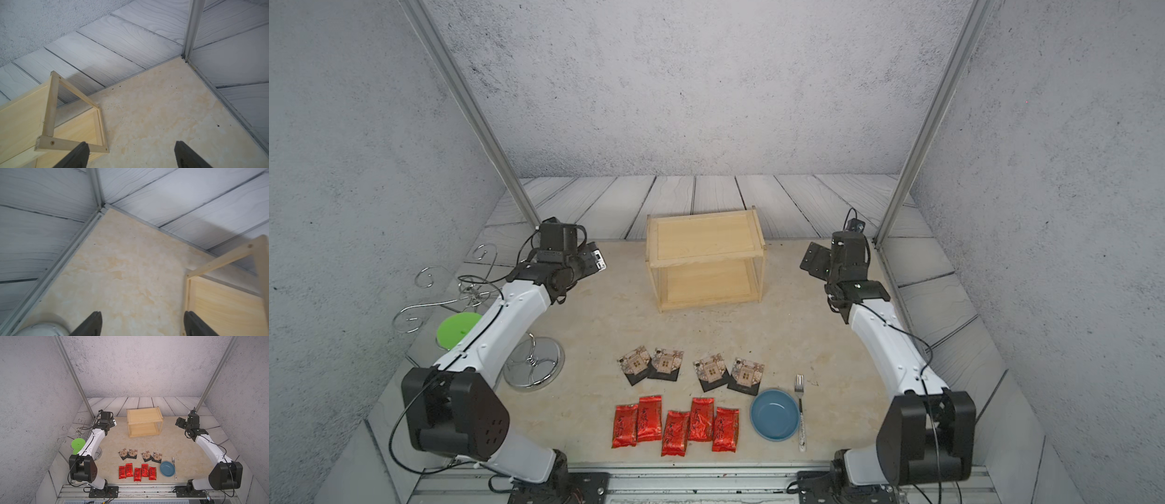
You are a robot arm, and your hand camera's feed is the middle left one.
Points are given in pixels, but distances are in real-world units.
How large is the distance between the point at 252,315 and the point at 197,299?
0.623ft

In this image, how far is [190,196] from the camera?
280 mm

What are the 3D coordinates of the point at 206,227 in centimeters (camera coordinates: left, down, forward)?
(-24.0, -7.6, 33.1)

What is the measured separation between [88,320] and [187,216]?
0.360 meters

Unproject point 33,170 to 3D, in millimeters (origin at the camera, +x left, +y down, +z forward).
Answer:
(219, -166, 246)

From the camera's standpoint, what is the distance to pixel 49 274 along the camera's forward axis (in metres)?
0.315

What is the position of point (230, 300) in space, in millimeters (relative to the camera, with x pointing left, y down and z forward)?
(-313, 148, 312)

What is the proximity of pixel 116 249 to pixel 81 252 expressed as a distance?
0.114 meters

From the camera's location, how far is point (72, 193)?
1.123 feet

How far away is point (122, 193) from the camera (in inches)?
13.77

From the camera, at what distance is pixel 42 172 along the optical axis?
0.260 metres

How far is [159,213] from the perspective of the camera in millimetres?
356

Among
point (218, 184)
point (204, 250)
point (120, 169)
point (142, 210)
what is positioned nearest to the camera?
point (218, 184)

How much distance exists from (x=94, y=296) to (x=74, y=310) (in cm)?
5.7

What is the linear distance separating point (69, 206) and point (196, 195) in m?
0.382

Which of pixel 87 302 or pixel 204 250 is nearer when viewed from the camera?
pixel 87 302

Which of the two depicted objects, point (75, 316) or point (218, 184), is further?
point (75, 316)

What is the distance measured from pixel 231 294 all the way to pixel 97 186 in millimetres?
557

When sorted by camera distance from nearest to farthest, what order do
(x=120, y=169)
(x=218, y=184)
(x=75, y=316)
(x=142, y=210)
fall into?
(x=218, y=184)
(x=75, y=316)
(x=120, y=169)
(x=142, y=210)

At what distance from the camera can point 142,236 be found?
0.403 m

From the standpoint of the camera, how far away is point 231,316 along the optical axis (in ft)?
0.958

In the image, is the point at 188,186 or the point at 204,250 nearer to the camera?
the point at 188,186

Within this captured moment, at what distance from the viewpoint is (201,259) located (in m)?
0.389
